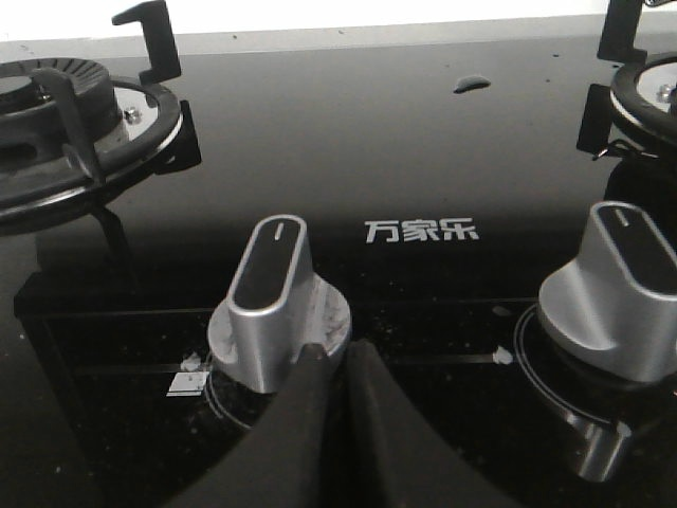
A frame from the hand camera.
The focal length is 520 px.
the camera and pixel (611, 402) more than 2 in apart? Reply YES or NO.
YES
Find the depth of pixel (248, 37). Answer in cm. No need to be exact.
52 cm
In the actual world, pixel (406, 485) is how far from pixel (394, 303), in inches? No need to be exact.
5 in
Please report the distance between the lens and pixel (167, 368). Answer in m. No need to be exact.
0.17 m
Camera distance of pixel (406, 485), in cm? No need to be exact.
6 cm
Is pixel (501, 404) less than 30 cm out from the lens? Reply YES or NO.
YES
